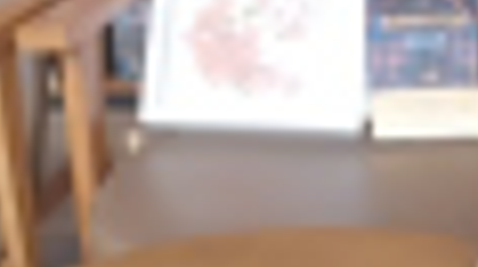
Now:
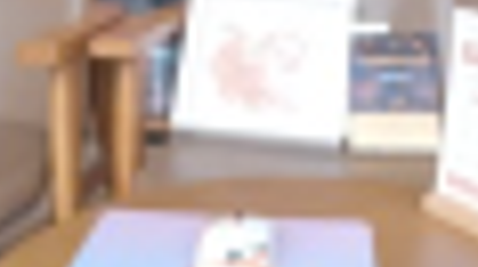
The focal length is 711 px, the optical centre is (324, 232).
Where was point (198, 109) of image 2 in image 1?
[173, 97]
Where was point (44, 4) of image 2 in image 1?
out of view
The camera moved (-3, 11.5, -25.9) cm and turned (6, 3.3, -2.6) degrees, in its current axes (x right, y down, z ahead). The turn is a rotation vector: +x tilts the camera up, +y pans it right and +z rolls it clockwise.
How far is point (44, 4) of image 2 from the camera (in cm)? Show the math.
In image 1: out of view, so can't triangulate
Estimated depth ≈ 124.3 cm
